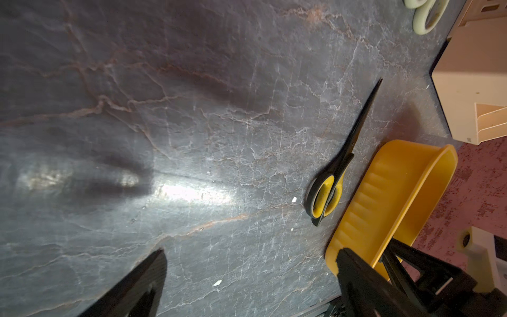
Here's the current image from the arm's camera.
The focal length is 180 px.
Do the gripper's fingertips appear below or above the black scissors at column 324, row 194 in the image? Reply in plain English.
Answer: The gripper's fingertips appear below the black scissors at column 324, row 194 in the image.
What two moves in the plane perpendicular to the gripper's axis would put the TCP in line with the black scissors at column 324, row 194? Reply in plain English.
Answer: Go 0.089 m to the right and 0.046 m down.
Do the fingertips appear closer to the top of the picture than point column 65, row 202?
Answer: No.
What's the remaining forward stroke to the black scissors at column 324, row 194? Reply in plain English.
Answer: Roughly 0.110 m ahead of the tips.
